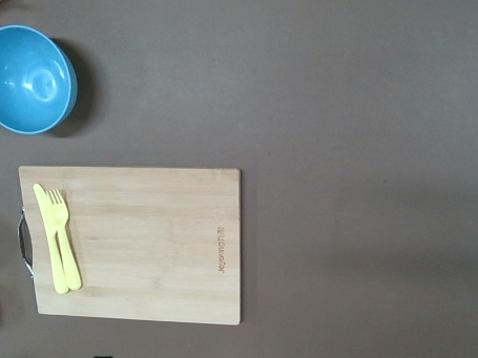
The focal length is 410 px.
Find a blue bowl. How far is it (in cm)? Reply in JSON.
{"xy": [24, 78], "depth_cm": 56.1}
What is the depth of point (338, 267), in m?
0.607
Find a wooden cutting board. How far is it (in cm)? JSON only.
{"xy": [156, 232], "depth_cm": 60.4}
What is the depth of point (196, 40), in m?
0.547
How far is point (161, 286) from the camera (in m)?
0.625
